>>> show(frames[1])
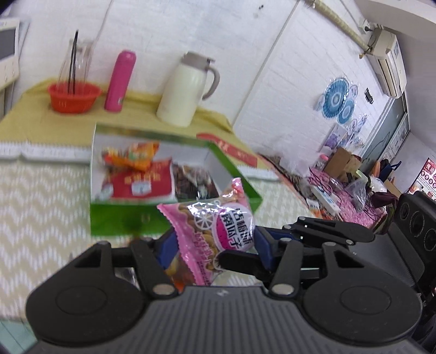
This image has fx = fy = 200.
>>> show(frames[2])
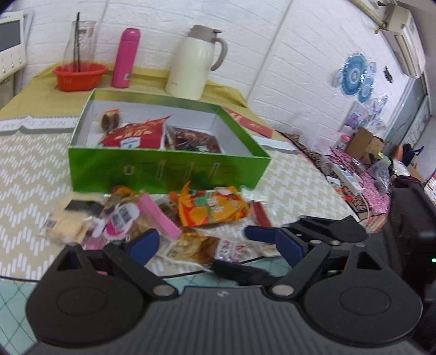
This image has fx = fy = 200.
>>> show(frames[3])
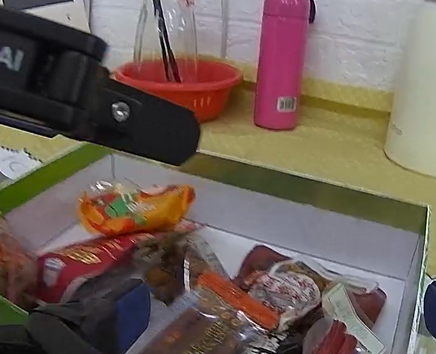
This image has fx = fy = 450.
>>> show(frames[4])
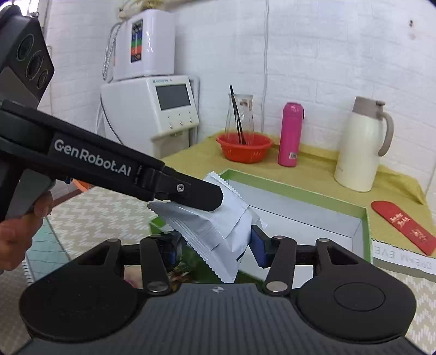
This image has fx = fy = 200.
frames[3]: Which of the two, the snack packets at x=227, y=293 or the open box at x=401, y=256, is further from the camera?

the open box

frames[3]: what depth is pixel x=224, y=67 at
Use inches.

approximately 27.5 inches

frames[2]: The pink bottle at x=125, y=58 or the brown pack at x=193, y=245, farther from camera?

the pink bottle

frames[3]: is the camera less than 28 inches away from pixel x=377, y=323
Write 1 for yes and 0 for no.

1

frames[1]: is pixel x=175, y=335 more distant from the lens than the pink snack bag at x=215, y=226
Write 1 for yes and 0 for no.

0

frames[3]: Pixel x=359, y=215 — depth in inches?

approximately 12.8 inches

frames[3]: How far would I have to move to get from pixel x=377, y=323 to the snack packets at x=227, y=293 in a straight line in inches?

approximately 4.4 inches

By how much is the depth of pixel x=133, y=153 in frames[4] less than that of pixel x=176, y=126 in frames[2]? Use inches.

13.8 inches

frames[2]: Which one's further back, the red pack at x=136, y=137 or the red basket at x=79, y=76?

the red basket

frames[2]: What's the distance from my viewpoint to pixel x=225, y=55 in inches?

approximately 21.7 inches

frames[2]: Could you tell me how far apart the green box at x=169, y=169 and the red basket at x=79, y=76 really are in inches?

approximately 17.5 inches

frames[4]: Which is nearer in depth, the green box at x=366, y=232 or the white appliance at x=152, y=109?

the green box

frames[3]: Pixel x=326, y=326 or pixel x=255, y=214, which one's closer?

pixel x=326, y=326

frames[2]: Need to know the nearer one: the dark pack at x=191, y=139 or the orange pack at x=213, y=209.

the orange pack

